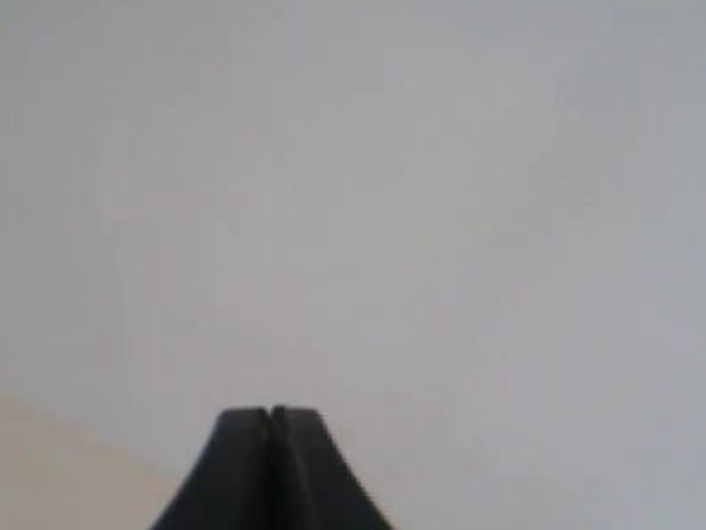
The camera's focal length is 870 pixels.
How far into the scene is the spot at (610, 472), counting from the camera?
around 687 mm

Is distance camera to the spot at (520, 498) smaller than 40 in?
yes

